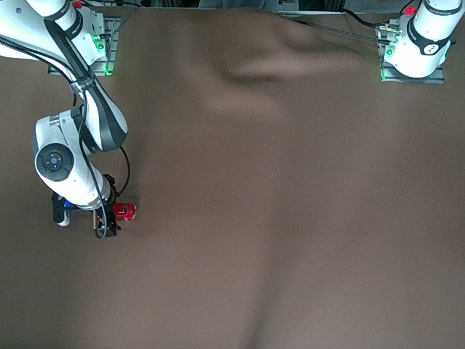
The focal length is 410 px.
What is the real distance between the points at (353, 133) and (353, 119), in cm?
4.6
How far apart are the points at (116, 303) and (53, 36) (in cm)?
62.1
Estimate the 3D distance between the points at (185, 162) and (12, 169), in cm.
48.5
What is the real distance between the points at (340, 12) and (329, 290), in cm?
89.3
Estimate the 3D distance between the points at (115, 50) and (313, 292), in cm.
94.4
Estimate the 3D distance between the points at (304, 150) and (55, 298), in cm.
77.0
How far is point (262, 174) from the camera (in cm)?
114.6
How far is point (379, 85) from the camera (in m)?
1.234
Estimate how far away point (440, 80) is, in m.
1.240
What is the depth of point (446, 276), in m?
1.056
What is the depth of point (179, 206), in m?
1.113
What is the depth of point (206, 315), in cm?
102.4
